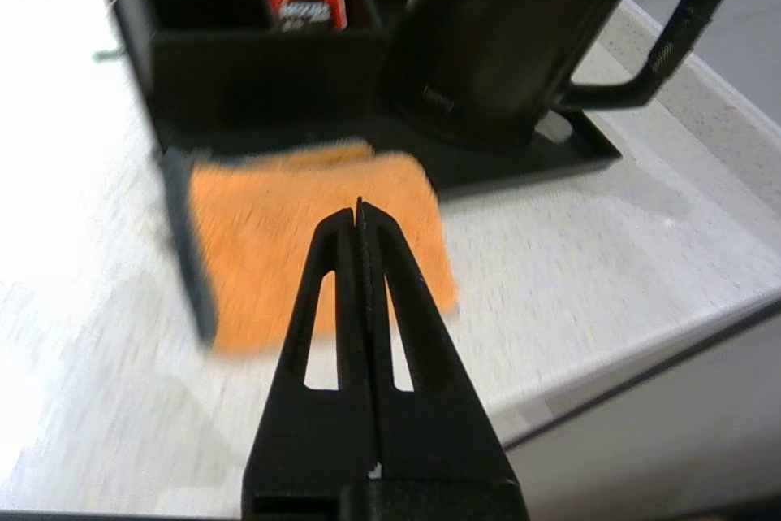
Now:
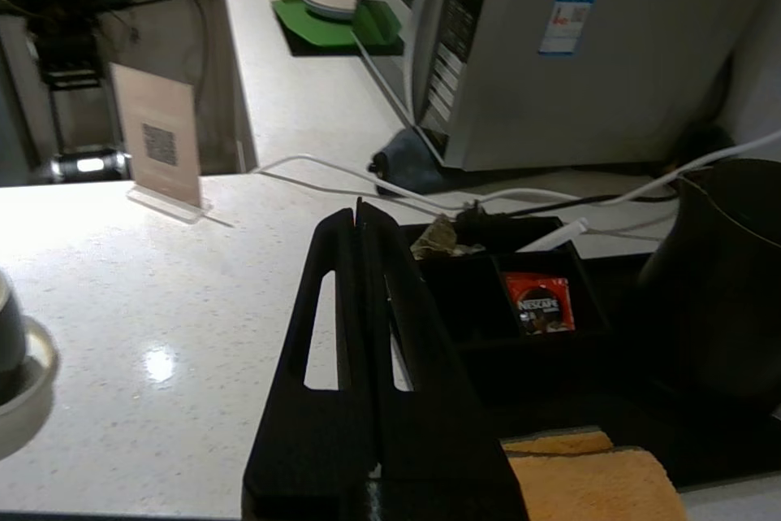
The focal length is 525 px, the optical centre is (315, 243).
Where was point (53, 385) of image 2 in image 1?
out of view
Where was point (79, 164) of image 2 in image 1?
out of view
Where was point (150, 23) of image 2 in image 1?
out of view
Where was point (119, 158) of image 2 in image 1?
out of view
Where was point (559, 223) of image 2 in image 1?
out of view
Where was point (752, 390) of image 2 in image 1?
[518, 93]
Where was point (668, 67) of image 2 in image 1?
out of view
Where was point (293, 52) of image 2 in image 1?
out of view
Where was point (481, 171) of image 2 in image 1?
out of view
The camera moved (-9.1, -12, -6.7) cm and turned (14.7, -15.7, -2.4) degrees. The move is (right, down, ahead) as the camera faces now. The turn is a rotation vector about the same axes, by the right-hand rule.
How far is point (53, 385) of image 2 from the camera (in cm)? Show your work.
In image 1: out of view, so can't triangulate
Depth by eye ≈ 42.9 cm
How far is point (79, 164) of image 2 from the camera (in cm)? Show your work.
In image 1: out of view, so can't triangulate
Depth by eye ≈ 131.0 cm
